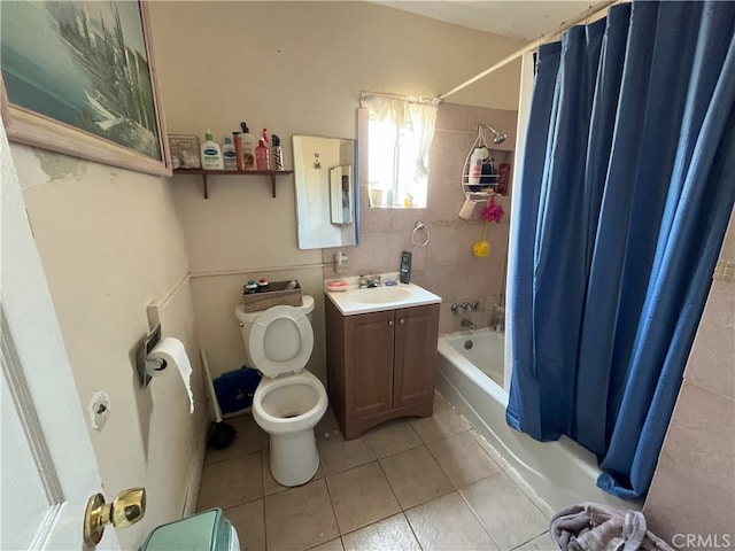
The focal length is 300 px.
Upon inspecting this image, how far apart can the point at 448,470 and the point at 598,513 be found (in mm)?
725

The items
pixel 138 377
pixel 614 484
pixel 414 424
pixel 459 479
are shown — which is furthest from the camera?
pixel 414 424

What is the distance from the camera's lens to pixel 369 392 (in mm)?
1772

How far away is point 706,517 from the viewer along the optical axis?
82 centimetres

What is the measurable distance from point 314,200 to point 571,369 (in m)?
1.57

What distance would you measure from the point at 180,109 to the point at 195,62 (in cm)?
24

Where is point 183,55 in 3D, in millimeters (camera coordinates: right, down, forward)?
(-899, -1073, 1487)

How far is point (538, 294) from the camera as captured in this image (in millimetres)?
1282

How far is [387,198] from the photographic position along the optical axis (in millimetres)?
2031

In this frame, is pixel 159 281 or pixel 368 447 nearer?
pixel 159 281

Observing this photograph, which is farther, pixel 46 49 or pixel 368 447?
pixel 368 447

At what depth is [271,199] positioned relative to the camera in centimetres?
178

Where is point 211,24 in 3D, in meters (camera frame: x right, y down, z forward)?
(-0.76, -1.23, 1.50)

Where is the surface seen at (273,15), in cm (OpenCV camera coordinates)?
(-48, -134, 157)

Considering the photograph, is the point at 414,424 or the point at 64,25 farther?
the point at 414,424

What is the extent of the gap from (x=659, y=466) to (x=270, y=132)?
83.5 inches

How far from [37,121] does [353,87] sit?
1.57 meters

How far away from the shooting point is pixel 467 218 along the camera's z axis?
2.22 m

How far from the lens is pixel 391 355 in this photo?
1.75 meters

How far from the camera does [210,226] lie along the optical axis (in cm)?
171

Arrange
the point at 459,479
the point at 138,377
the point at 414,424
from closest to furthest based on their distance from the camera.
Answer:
the point at 138,377 < the point at 459,479 < the point at 414,424

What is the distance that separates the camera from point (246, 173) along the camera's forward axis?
162 cm

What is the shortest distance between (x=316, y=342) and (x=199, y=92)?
1.57 m
